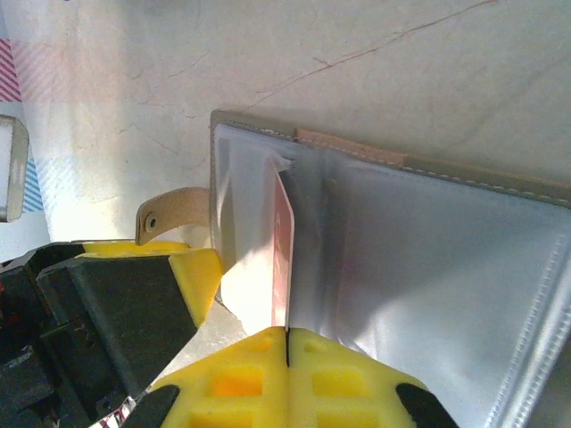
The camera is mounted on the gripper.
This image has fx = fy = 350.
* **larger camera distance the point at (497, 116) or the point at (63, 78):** the point at (63, 78)
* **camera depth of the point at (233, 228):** 172 millimeters
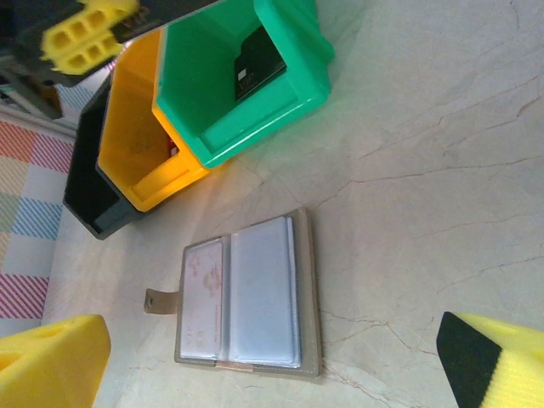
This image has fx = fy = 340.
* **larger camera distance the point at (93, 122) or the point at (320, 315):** the point at (93, 122)
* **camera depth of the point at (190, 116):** 270 millimeters
